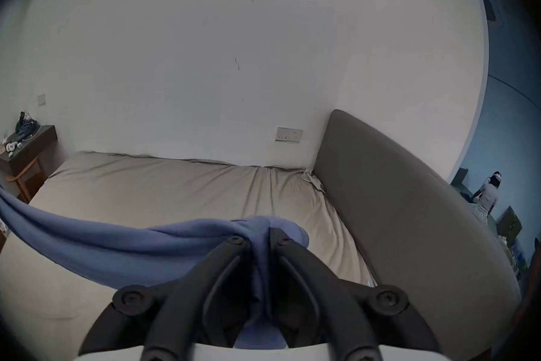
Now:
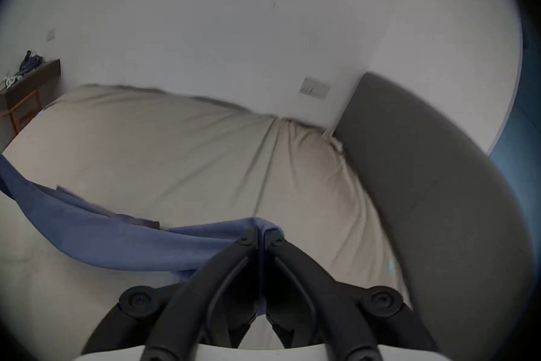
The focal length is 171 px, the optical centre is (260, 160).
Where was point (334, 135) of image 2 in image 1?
[313, 174]
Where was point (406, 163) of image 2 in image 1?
[373, 197]
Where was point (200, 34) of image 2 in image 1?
[179, 105]
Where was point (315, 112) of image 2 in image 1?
[293, 154]
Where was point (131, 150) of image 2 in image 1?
[142, 222]
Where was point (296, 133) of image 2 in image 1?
[277, 180]
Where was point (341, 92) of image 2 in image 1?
[314, 132]
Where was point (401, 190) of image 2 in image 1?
[371, 221]
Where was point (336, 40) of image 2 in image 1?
[301, 87]
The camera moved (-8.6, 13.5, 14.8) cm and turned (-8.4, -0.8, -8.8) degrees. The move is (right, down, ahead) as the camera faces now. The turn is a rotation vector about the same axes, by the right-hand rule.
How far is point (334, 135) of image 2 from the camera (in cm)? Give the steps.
Match in image 1: (313, 174)
Lens distortion: small
Corrected for the turn = (313, 174) rotated by (8.4, 0.8, 8.8) degrees = (315, 157)
Shift in y = 157 - 135 = 22 px
Pixels from centre = 157 - 160 = -3 px
Depth = (focal length * move down - pixels from centre * move ahead) / shift = (171 * 13.5 - (-3) * 14.8) / 22 = (2308.5 - (-44.4)) / 22 = 2352.9 / 22 = 107.0 cm
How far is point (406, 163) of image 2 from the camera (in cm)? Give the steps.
Match in image 1: (373, 197)
Lens distortion: too large to triangulate
Depth: about 51.4 cm
